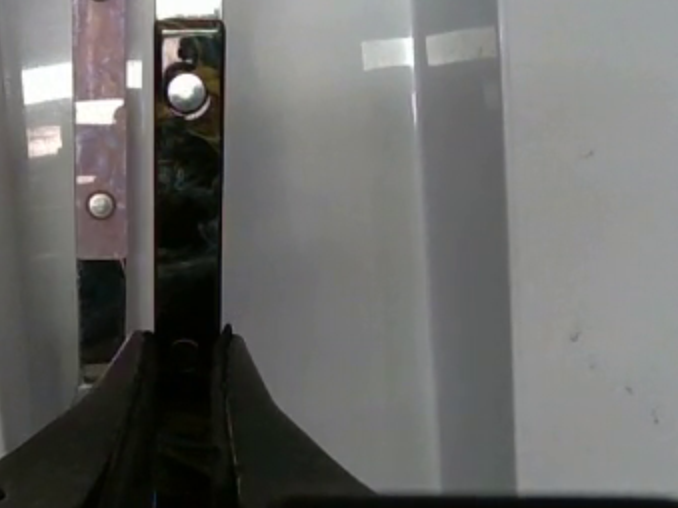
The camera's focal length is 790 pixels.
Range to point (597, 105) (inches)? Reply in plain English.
Measured from the camera, point (597, 105) is 8.1 inches away.
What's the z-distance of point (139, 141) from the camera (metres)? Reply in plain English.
In camera coordinates, point (139, 141) has a depth of 0.171 metres.
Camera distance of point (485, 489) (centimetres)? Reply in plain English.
The depth of point (485, 489) is 19.8 centimetres.
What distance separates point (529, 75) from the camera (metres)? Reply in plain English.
The camera sees point (529, 75) at a depth of 0.199 metres.
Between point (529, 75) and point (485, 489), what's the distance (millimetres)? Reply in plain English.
The real-world distance between point (529, 75) and point (485, 489) is approximately 102 millimetres.
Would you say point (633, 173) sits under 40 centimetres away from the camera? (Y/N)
Y.
